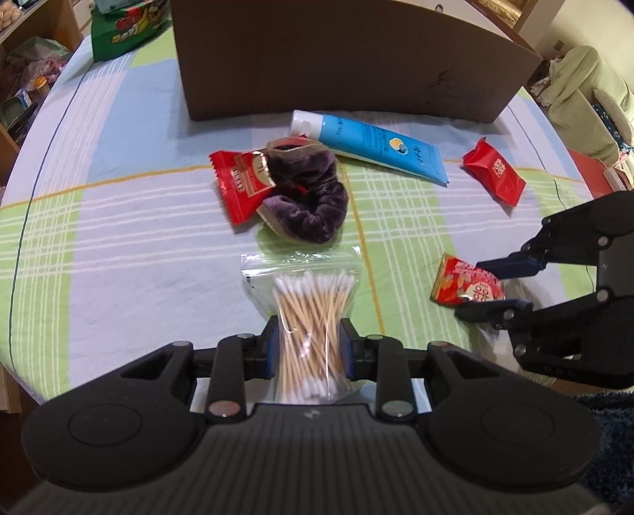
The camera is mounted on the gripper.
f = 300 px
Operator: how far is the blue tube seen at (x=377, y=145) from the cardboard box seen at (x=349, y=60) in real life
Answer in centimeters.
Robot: 7.3 cm
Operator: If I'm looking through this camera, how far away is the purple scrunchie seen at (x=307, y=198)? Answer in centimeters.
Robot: 17.7 cm
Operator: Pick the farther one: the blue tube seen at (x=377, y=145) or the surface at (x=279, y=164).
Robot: the blue tube seen at (x=377, y=145)
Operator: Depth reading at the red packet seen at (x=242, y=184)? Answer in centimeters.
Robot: 18.1 cm
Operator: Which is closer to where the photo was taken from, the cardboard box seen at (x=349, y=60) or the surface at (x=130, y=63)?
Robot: the cardboard box seen at (x=349, y=60)
